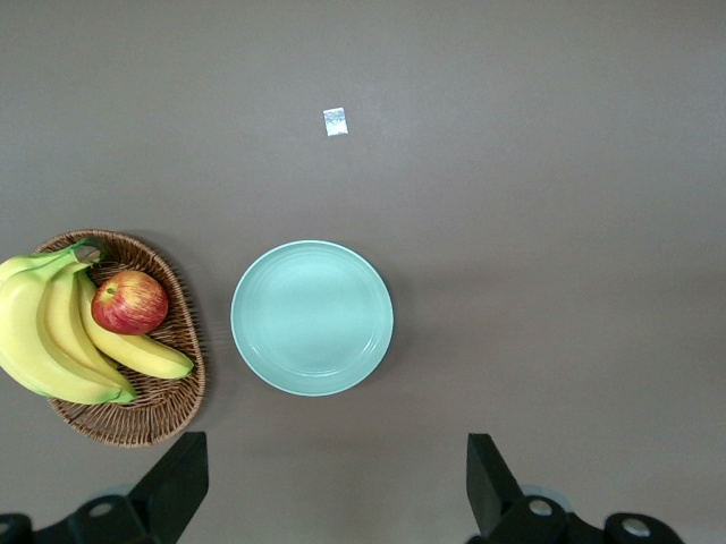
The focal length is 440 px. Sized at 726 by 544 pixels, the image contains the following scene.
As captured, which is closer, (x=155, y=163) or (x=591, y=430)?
(x=155, y=163)

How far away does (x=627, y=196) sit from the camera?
53.7 centimetres

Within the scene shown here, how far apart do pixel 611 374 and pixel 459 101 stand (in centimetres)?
40.5

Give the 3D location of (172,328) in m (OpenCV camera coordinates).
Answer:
(-0.245, 0.065, 0.554)

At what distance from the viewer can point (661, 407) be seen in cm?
58.9

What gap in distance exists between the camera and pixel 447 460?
60.2 cm

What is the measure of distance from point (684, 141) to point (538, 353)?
1.022ft

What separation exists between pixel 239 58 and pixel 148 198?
7.91 inches

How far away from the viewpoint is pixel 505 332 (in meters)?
0.569

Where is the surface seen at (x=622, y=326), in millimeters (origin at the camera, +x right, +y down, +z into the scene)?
(333, 65, 568)

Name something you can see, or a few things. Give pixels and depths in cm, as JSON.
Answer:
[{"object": "small white scrap", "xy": [336, 121], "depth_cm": 52.0}]

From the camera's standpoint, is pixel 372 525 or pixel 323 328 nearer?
pixel 323 328

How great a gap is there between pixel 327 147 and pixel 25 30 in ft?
1.206

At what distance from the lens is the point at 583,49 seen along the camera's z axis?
505mm

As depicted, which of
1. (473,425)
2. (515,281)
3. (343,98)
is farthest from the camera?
(473,425)

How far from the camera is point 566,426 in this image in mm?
593

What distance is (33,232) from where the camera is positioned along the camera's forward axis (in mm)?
541

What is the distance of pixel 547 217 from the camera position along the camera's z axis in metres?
0.541
